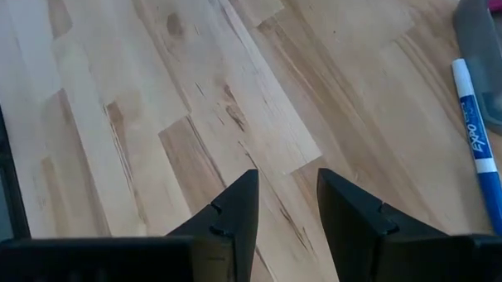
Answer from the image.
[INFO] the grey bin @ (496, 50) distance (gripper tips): 0.179 m
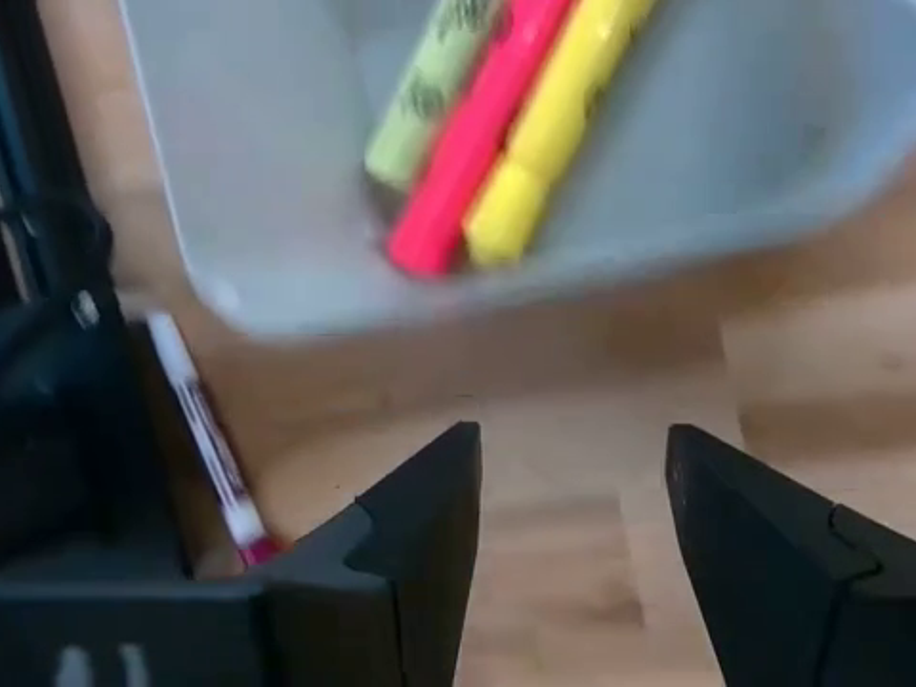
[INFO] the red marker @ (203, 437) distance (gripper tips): 0.179 m
